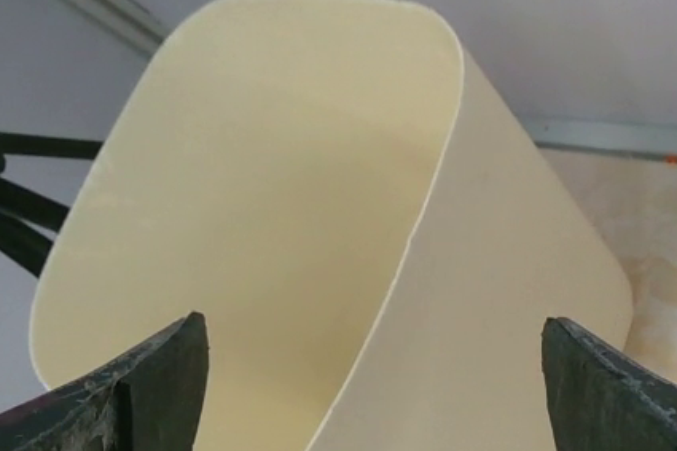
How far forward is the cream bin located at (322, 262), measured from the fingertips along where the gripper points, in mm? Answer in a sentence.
I'd say 189 millimeters.
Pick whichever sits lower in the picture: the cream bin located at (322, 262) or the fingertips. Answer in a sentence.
The fingertips are lower in the picture.
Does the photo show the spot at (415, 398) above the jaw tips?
No.
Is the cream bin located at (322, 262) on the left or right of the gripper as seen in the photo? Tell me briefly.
Left, judging by the image.
